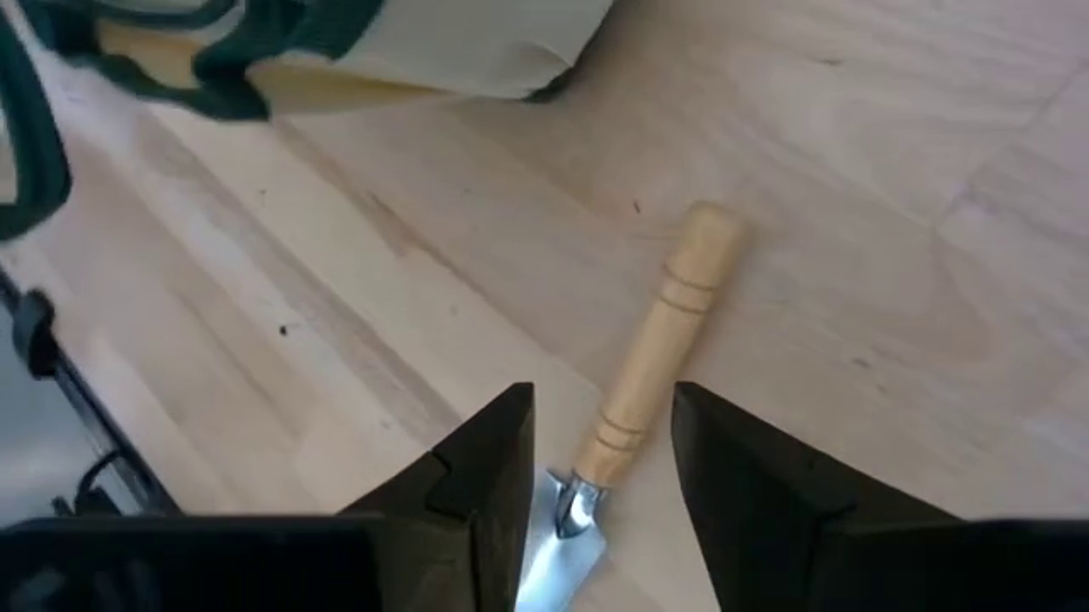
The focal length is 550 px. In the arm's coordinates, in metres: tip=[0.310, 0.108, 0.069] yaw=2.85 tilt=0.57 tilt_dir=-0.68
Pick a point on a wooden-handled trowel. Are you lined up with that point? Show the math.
Wooden-handled trowel: at (565, 541)
Going straight down, the gripper lands at: (680, 351)
Gap right in the image ≈ -0.039 m
Gap up in the image ≈ -0.072 m
Image right, in the arm's axes = (cos(yaw), sin(yaw)) = (cos(2.85), sin(2.85)) = (-0.958, 0.287)
Image up, in the arm's axes = (-sin(yaw), cos(yaw)) = (-0.287, -0.958)
Move = gap right × image right + gap up × image up = -0.039 × (-0.958, 0.287) + (-0.072) × (-0.287, -0.958) = (0.058, 0.058) m
Goal = tip + move = (0.310, 0.108) + (0.058, 0.058) = (0.368, 0.166) m
Length of the move = √(0.058² + 0.058²) = 0.082 m
Lined up (within 0.02 m)? 0.082 ≥ 0.02, so no
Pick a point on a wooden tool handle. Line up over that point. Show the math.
Wooden tool handle: at (701, 262)
Going straight down, the gripper lands at: (680, 351)
Gap right in the image ≈ 0.006 m
Gap up in the image ≈ 0.025 m
Image right, in the arm's axes = (cos(yaw), sin(yaw)) = (cos(2.85), sin(2.85)) = (-0.958, 0.287)
Image up, in the arm's axes = (-sin(yaw), cos(yaw)) = (-0.287, -0.958)
Move = gap right × image right + gap up × image up = 0.006 × (-0.958, 0.287) + 0.025 × (-0.287, -0.958) = (-0.013, -0.022) m
Goal = tip + move = (0.310, 0.108) + (-0.013, -0.022) = (0.297, 0.086) m
Length of the move = √((-0.013)² + (-0.022)²) = 0.026 m
Lined up before the move (within 0.02 m)? 0.026 ≥ 0.02, so no
